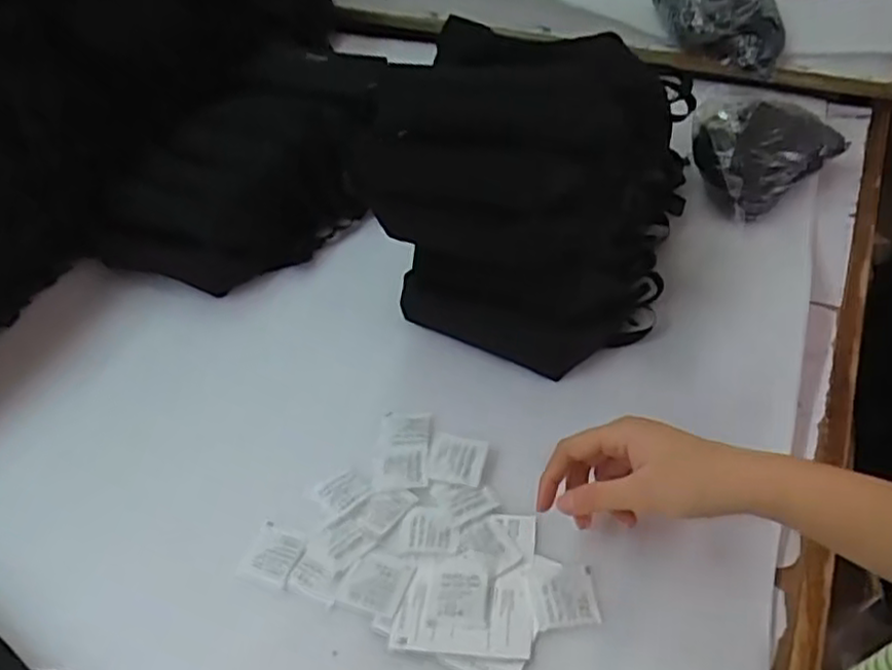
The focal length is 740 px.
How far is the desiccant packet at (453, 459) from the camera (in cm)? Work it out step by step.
Edges: (428, 454), (484, 466)
Real size: about 4.4 cm
Size in the image = sqrt((484 - 428)^2 + (466 - 454)^2) = 57 px
Distance from the camera = focal length * real size / size in the image = 740 * 4.4 / 57 = 57.1 cm
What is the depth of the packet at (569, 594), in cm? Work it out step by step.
Edges: (530, 599), (596, 599)
Real size: about 4.3 cm
Size in the image = 596 - 530 = 66 px
Distance from the camera = focal length * real size / size in the image = 740 * 4.3 / 66 = 48.2 cm
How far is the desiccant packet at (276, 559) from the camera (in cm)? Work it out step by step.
Edges: (287, 529), (258, 582)
Real size: about 4.2 cm
Size in the image = sqrt((287 - 258)^2 + (582 - 529)^2) = 60 px
Distance from the camera = focal length * real size / size in the image = 740 * 4.2 / 60 = 51.8 cm
